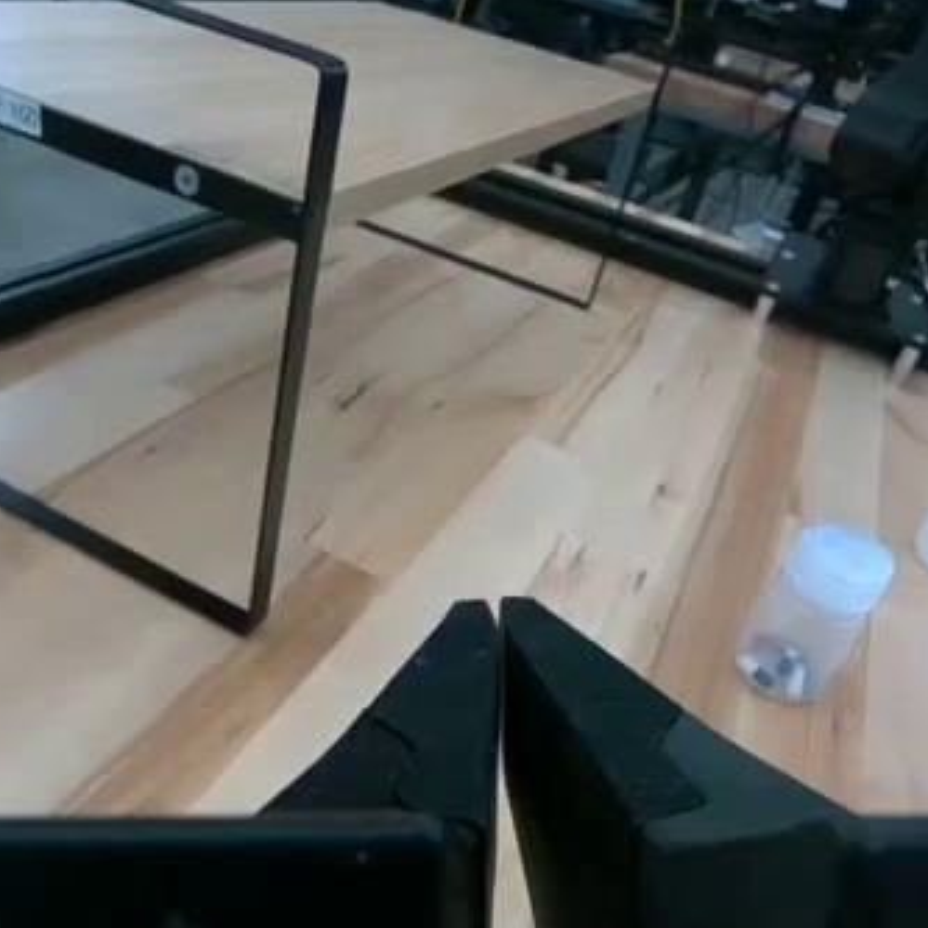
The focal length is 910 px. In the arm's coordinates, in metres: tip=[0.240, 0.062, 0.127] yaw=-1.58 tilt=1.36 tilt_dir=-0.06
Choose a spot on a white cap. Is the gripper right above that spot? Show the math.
White cap: pixel (837, 561)
Spot straight below the gripper: below the image
Offset right in the image ≈ 0.158 m
Offset up in the image ≈ 0.163 m
Image right, in the arm's axes = (cos(yaw), sin(yaw)) = (cos(-1.58), sin(-1.58)) = (-0.009, -1.000)
Image up, in the arm's axes = (-sin(yaw), cos(yaw)) = (1.000, -0.009)
Move = offset right × image right + offset up × image up = 0.158 × (-0.009, -1.000) + 0.163 × (1.000, -0.009) = (0.162, -0.159) m
Goal = tip + move = (0.240, 0.062) + (0.162, -0.159) = (0.402, -0.097) m
Length of the move = √(0.162² + (-0.159)²) = 0.227 m
Lined up (within 0.02 m)? 0.227 ≥ 0.02, so no
